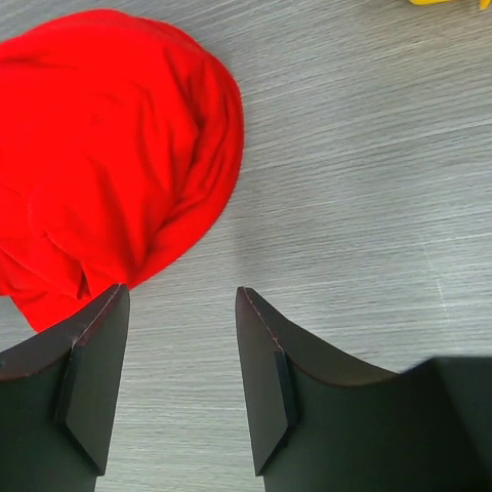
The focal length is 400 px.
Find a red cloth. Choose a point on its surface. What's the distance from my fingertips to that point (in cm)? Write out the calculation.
Where the fingertips would meet: pixel (179, 294), depth ≈ 14.9 cm
Red cloth: pixel (93, 138), depth ≈ 24.5 cm
Ahead = object depth - fingertip depth = 24.5 - 14.9 = 9.6 cm
Right of the fingertips ≈ -5.4 cm
Down from the fingertips ≈ -8.3 cm
Straight-line distance = √(ahead² + right² + down²) = √(9.6² + (-5.4)² + (-8.3)²) = 13.8 cm
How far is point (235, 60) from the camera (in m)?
0.278
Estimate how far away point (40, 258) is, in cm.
28.8
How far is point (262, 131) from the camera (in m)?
0.275
